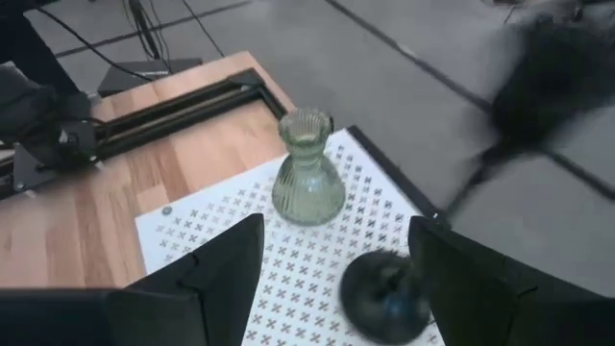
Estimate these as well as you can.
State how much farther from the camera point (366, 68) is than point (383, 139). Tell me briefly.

39cm farther.

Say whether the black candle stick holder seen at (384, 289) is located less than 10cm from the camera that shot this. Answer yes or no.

No

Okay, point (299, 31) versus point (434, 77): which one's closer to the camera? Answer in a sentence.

I'd say point (434, 77).

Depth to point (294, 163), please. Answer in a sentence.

I'd estimate 25cm.

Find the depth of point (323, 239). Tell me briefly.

Approximately 27cm.

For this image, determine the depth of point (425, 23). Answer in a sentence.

It's 243cm away.

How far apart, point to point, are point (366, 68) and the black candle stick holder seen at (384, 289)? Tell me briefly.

Around 205cm, point to point.

